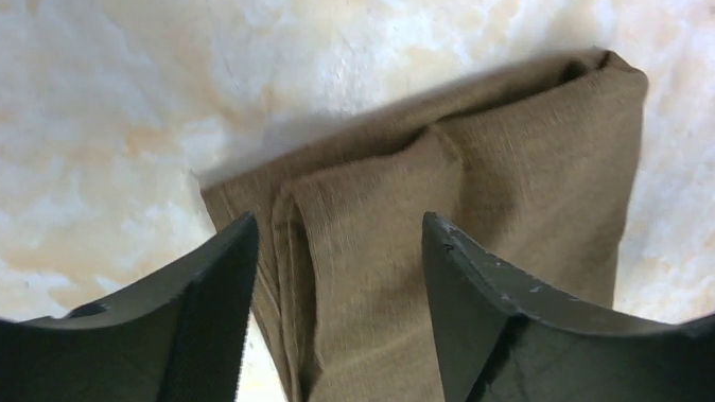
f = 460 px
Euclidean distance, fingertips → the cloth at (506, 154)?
approximately 10.0 cm
